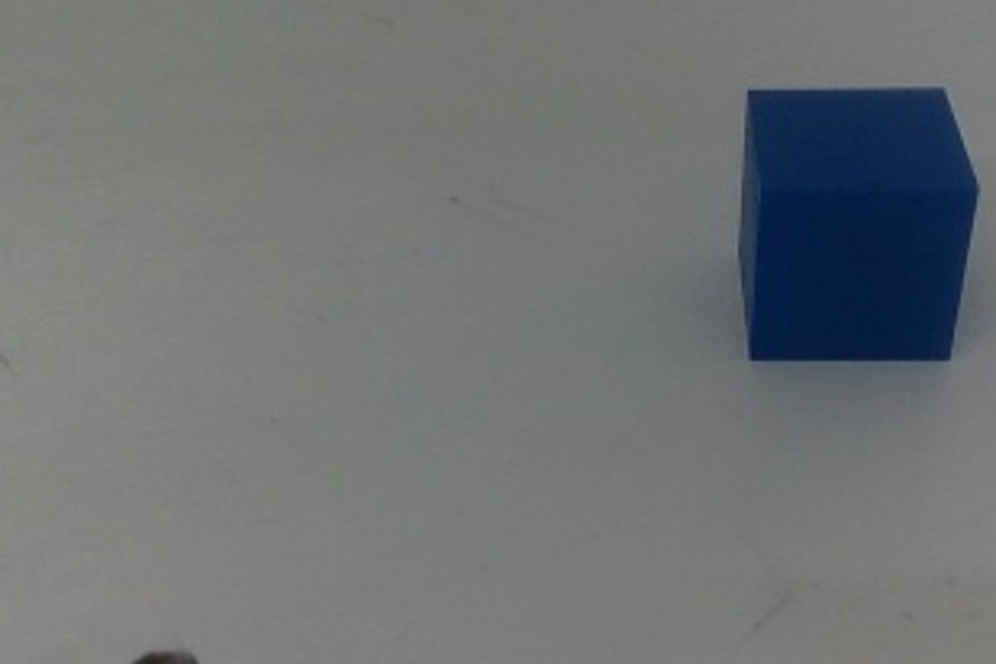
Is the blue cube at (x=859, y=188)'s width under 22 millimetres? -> Nope.
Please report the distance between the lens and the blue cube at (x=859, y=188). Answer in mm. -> Approximately 341 millimetres.
